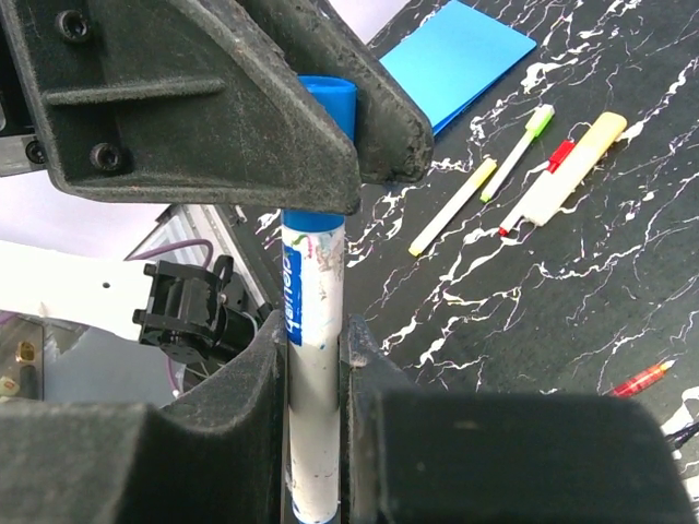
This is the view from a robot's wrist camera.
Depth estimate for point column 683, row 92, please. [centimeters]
41.3 cm
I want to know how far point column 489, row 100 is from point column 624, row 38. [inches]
5.3 in
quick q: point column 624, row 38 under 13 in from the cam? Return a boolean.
false
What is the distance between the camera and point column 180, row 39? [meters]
0.096 m
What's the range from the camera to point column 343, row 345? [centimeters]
11.3 cm
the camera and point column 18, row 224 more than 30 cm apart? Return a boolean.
true
